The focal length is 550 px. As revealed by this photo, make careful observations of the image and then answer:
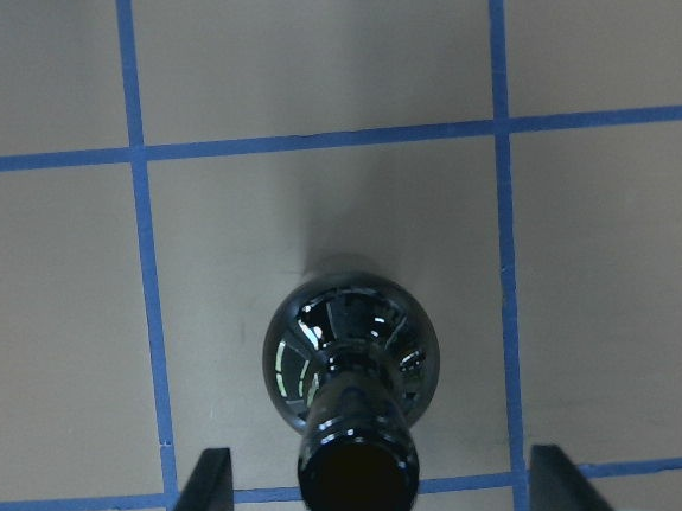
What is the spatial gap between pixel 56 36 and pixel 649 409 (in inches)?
18.50

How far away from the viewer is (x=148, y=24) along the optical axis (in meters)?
0.358

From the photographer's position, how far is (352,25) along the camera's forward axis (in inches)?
14.09

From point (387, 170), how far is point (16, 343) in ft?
0.915

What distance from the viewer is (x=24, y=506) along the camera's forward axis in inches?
15.03

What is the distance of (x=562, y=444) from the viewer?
378mm

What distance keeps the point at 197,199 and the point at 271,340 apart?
176 mm

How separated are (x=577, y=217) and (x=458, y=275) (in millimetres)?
87

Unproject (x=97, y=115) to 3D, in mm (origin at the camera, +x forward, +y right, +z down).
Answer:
(362, -160, -92)

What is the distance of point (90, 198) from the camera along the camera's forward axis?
366mm

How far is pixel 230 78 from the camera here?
360 millimetres

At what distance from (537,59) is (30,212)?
0.351 m

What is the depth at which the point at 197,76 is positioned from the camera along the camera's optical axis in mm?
360

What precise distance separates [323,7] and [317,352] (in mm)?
251

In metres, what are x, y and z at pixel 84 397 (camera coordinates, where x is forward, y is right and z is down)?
(0.375, -0.177, 0.098)

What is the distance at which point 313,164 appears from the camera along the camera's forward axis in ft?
1.195

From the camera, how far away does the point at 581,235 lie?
368mm

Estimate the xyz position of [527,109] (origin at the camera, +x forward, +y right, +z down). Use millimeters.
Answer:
(362, 122, -96)
